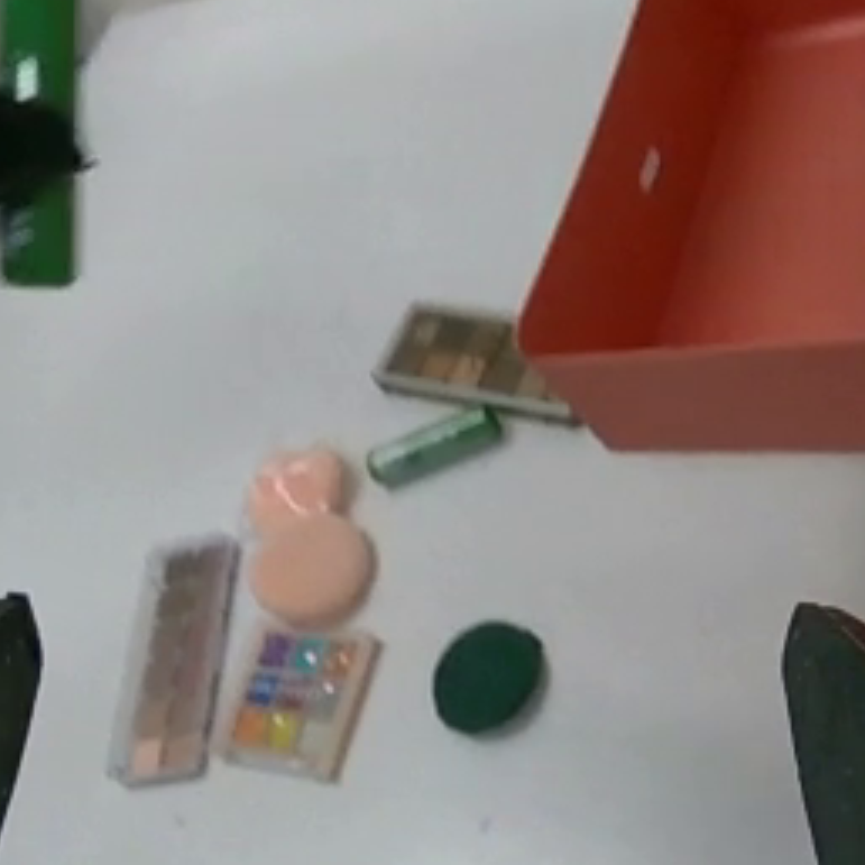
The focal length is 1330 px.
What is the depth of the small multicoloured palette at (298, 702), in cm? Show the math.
Actual span ≈ 6.3 cm
Edges: (280, 768), (317, 639)
Apparent span = √((317 − 280)² + (768 − 639)²) = 134 px
Depth = focal length × actual span ÷ apparent span = 1330 × 6.3 ÷ 134 = 62.5 cm
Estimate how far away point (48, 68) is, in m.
0.288
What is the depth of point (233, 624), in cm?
66.9
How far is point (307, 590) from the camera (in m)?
0.641
